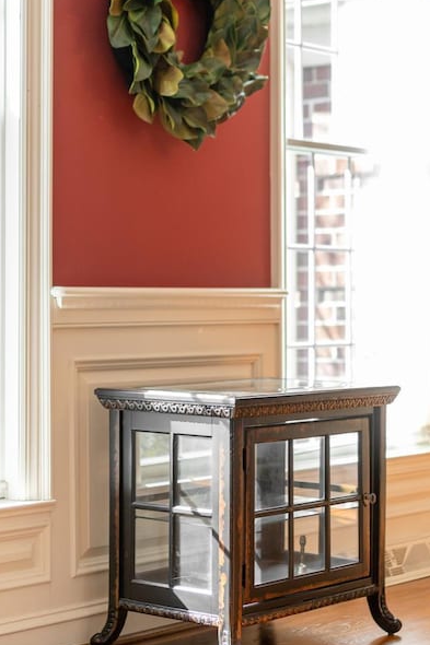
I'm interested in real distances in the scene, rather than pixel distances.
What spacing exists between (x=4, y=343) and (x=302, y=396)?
0.94 meters

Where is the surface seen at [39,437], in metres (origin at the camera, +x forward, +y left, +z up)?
(3.84, 0.55, -0.36)

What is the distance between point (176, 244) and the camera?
4.25m

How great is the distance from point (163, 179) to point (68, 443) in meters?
0.97

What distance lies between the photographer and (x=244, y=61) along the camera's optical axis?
14.1 ft

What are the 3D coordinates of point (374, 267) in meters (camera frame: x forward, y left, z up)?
(5.37, -0.70, 0.24)

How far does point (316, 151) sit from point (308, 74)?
113cm

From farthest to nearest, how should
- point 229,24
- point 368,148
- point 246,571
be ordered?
point 368,148 → point 229,24 → point 246,571

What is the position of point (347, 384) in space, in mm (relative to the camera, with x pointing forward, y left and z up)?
(4034, -432, -202)

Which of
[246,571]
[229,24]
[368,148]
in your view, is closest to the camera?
[246,571]

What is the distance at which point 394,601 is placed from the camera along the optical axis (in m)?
4.61

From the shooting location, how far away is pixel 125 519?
3820 millimetres

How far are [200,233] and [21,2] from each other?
41.4 inches

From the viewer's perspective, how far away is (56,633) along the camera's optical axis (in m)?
3.84

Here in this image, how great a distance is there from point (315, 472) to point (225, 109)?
1287 millimetres

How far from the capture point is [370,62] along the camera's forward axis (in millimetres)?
5344

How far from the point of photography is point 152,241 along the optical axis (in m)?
4.15

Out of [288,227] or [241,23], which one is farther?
[288,227]

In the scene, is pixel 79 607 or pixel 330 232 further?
pixel 330 232

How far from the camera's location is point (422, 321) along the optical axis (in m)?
5.38

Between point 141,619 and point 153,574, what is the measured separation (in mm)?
392

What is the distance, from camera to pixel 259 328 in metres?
4.54
